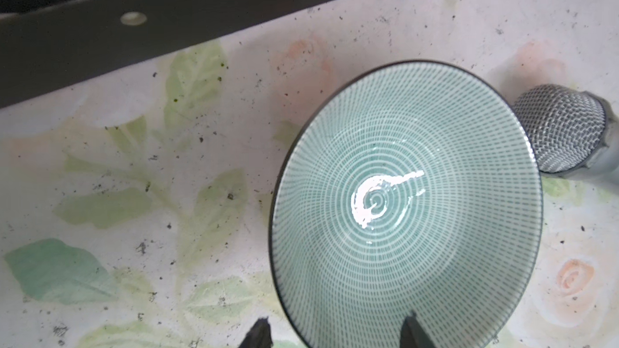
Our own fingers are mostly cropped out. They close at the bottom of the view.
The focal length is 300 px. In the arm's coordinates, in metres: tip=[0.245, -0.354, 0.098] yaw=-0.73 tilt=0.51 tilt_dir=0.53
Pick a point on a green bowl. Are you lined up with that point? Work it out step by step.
Green bowl: pixel (405, 220)
Spot straight below the gripper: (324, 306)
Gap right in the picture ≈ 0.048 m
Gap up in the picture ≈ 0.026 m
Picture right, in the arm's axes = (cos(yaw), sin(yaw)) = (cos(-0.73), sin(-0.73)) = (0.745, -0.667)
Picture up, in the arm's axes = (-sin(yaw), cos(yaw)) = (0.667, 0.745)
Move = gap right * picture right + gap up * picture up = 0.048 * (0.745, -0.667) + 0.026 * (0.667, 0.745) = (0.053, -0.013) m
Target = tip + move = (0.245, -0.354) + (0.053, -0.013) = (0.298, -0.367) m
Length of the move = sqrt(0.053^2 + (-0.013)^2) = 0.055 m
Lined up (within 0.02 m)? 0.055 >= 0.02, so no
